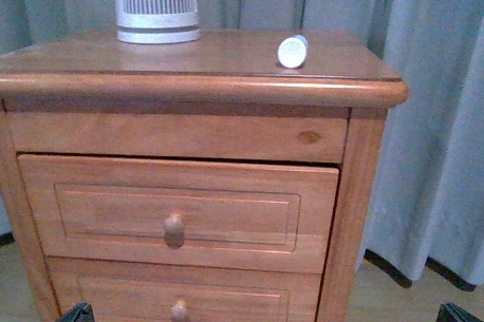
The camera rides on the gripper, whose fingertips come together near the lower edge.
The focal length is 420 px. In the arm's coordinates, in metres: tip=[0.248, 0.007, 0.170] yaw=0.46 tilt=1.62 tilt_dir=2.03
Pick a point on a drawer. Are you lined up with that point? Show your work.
Drawer: at (174, 213)
Where the gripper would land, going straight down: below the image
Gap right in the image: about -0.080 m
Gap up in the image: about 0.379 m
Image right, in the arm's axes = (cos(yaw), sin(yaw)) = (cos(0.46), sin(0.46)) = (0.896, 0.444)
Image up, in the arm's axes = (-sin(yaw), cos(yaw)) = (-0.444, 0.896)
Move = gap right * image right + gap up * image up = -0.080 * (0.896, 0.444) + 0.379 * (-0.444, 0.896) = (-0.240, 0.304) m
Goal = tip + move = (0.248, 0.007) + (-0.240, 0.304) = (0.008, 0.311) m
Length of the move = sqrt((-0.240)^2 + 0.304^2) = 0.387 m
Lined up (within 0.02 m)? 0.387 >= 0.02, so no
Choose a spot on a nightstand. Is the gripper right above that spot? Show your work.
Nightstand: at (355, 177)
Where the gripper would land, going straight down: below the image
Gap right in the image: about 0.127 m
Gap up in the image: about 0.360 m
Image right, in the arm's axes = (cos(yaw), sin(yaw)) = (cos(0.46), sin(0.46)) = (0.896, 0.444)
Image up, in the arm's axes = (-sin(yaw), cos(yaw)) = (-0.444, 0.896)
Move = gap right * image right + gap up * image up = 0.127 * (0.896, 0.444) + 0.360 * (-0.444, 0.896) = (-0.046, 0.379) m
Goal = tip + move = (0.248, 0.007) + (-0.046, 0.379) = (0.202, 0.386) m
Length of the move = sqrt((-0.046)^2 + 0.379^2) = 0.382 m
Lined up (within 0.02 m)? 0.382 >= 0.02, so no
